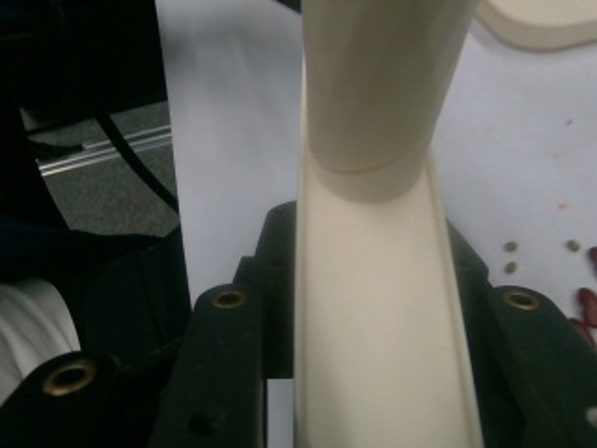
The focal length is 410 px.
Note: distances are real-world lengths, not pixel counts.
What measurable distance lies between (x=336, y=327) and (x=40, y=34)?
31.7 cm

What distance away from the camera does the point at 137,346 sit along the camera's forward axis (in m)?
0.238

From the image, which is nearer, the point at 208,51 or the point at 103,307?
the point at 103,307

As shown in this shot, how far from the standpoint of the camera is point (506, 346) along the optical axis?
61 millimetres

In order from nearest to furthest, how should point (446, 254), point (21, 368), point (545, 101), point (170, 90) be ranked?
point (446, 254)
point (21, 368)
point (545, 101)
point (170, 90)

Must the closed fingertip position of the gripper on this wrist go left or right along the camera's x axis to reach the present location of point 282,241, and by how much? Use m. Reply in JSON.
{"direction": "left", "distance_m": 0.018}

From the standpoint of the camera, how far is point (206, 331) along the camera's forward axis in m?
0.066

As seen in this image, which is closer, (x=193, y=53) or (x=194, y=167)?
(x=194, y=167)

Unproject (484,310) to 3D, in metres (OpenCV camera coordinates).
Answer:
(0.034, 0.016, 0.072)

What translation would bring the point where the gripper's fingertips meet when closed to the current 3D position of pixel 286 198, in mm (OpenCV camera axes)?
(-21, -20, 103)

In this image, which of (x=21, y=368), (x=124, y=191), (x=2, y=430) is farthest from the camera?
(x=124, y=191)

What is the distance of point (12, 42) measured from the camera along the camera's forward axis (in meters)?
0.275

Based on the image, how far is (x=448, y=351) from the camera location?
0.224ft

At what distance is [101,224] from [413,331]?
1.153m

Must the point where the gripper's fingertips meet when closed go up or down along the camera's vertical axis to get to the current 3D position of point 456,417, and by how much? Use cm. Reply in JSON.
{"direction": "down", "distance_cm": 2.4}

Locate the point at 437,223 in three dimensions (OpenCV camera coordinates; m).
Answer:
(0.029, 0.000, 0.083)

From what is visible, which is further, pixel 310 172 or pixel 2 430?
pixel 310 172

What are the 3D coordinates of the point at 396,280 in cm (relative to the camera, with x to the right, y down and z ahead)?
(1.9, 1.1, 7.7)

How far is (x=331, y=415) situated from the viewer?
2.54 inches

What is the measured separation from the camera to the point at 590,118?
0.221m

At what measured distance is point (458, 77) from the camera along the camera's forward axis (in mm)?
255

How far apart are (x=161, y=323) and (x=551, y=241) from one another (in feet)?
0.708

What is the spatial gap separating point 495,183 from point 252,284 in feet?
0.547

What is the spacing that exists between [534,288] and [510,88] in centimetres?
13.7

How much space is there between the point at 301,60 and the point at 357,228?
0.229 meters

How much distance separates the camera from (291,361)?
7.3 centimetres

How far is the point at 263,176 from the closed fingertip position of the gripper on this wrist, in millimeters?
123
